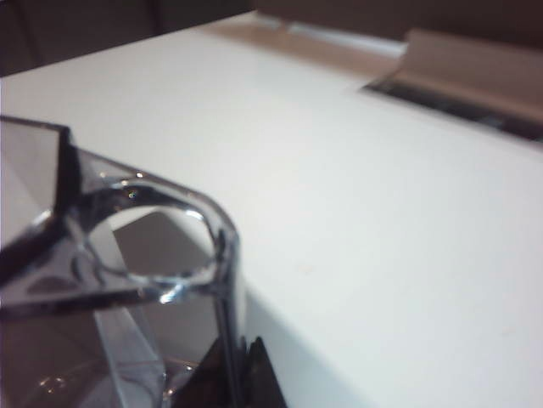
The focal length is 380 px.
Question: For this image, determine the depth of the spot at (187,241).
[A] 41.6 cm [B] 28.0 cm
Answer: B

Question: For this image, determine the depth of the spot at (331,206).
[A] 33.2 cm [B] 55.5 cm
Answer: A

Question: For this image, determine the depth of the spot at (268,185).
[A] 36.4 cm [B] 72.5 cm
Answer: A

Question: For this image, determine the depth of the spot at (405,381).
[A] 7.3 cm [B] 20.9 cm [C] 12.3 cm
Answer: B

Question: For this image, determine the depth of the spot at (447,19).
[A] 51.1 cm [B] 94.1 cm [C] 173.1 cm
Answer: A

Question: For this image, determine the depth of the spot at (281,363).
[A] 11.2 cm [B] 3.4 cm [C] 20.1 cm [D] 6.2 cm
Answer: C

